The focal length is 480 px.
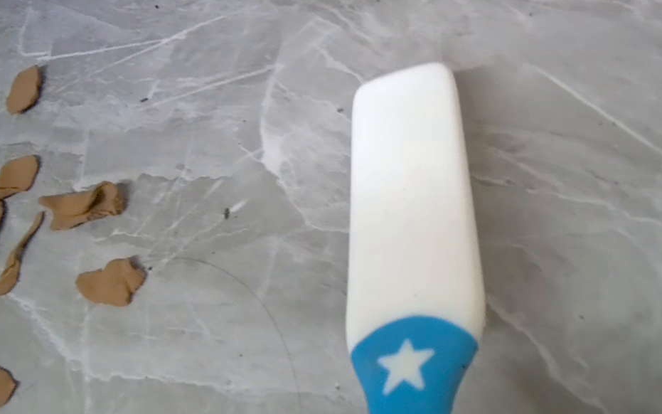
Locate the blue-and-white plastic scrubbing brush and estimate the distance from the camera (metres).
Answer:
(414, 207), 0.123 metres

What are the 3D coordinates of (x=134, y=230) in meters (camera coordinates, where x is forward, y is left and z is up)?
(0.216, 0.080, -0.010)

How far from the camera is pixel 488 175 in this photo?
0.161 m

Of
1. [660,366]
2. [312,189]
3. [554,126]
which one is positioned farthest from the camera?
[312,189]

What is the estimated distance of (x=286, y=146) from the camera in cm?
20.2

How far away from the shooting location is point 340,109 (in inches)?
7.83

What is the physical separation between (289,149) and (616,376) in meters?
0.140

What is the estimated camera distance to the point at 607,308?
129mm

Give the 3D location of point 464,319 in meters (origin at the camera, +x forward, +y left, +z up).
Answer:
(0.103, -0.030, -0.024)

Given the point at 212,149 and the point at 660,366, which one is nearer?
the point at 660,366

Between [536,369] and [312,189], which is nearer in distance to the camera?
[536,369]

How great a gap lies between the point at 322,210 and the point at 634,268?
107 millimetres

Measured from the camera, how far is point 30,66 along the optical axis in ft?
0.950

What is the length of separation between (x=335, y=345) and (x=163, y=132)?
130 mm

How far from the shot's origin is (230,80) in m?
0.231

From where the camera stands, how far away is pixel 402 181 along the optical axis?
130 mm

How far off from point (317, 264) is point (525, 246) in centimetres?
7.3

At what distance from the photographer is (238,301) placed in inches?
7.13
